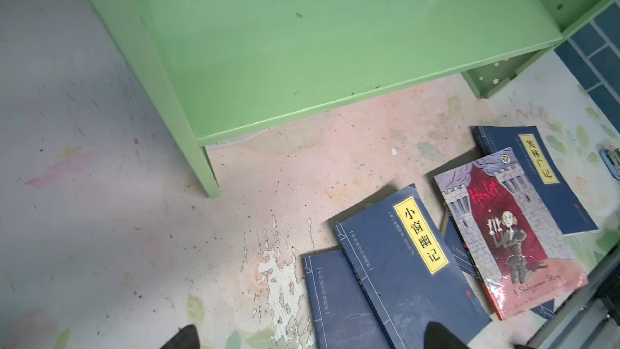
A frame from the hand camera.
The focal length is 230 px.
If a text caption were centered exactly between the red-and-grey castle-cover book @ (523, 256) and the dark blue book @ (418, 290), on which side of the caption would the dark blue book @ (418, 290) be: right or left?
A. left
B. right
A
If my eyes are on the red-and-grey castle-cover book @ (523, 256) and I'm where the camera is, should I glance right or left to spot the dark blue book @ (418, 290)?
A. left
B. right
A
